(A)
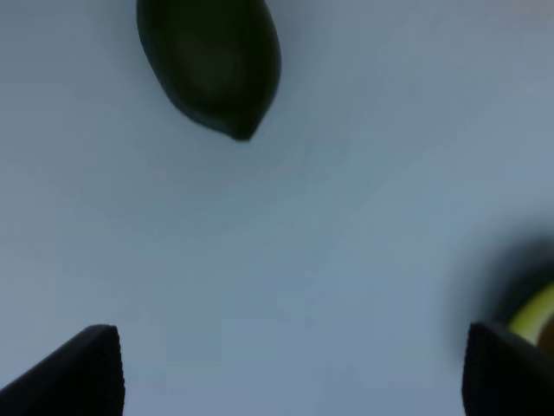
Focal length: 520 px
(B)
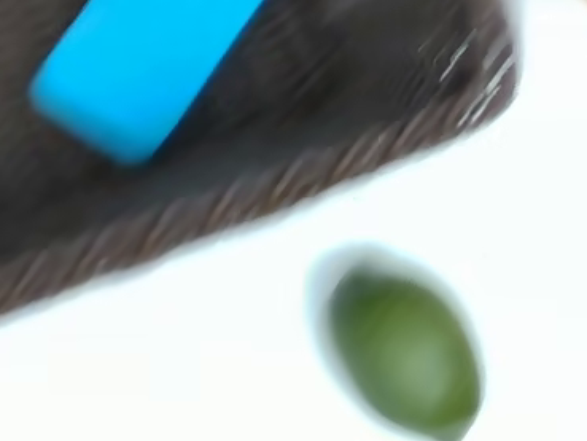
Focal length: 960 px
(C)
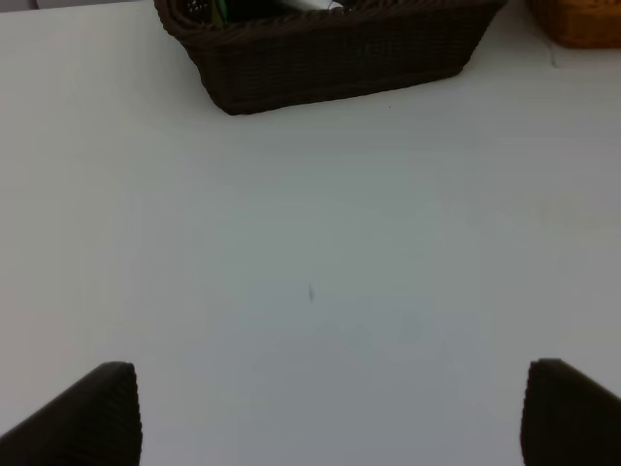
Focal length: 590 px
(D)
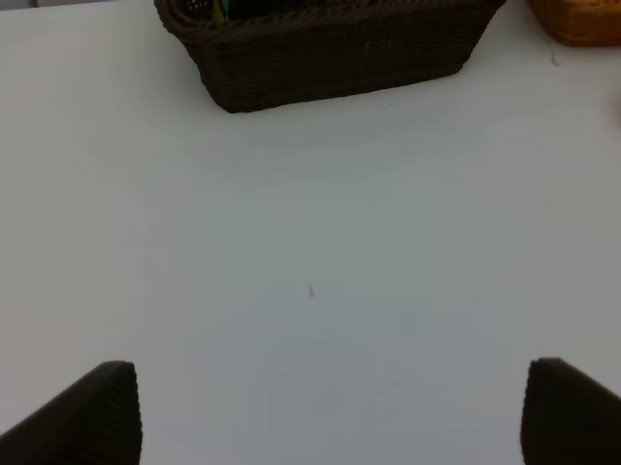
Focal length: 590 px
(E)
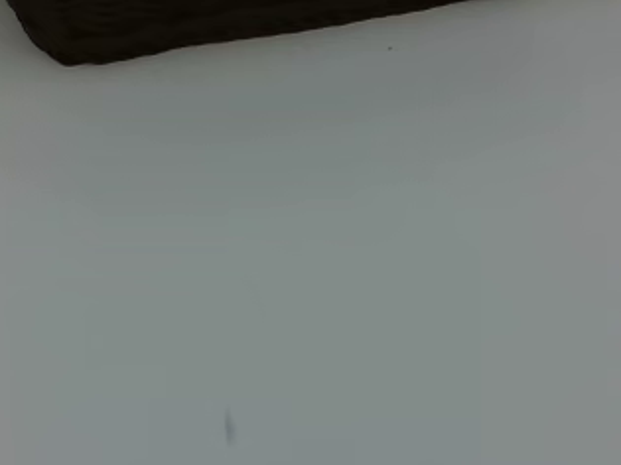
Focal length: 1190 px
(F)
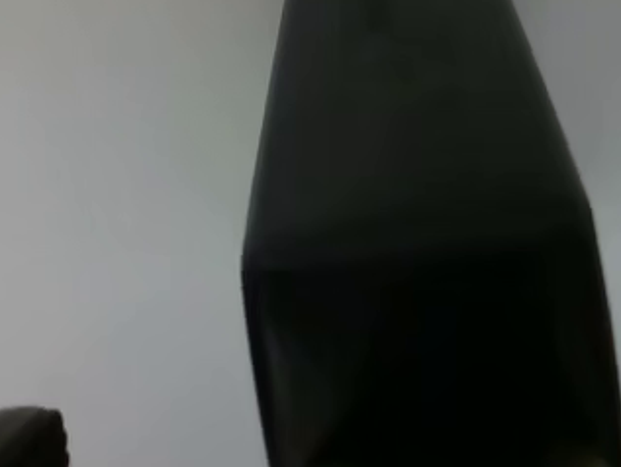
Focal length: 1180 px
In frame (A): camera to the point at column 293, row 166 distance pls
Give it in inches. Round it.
around 11in
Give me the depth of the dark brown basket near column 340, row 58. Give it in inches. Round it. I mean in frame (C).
around 19in
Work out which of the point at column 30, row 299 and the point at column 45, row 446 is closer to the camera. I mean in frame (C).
the point at column 45, row 446
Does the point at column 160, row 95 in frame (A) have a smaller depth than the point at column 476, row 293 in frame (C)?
yes
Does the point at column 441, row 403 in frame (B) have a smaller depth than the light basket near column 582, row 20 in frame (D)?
yes
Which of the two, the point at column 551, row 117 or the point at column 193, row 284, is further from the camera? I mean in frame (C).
the point at column 551, row 117
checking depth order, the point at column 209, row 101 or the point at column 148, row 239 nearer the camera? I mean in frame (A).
the point at column 209, row 101
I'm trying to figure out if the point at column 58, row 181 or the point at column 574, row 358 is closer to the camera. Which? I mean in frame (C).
the point at column 574, row 358
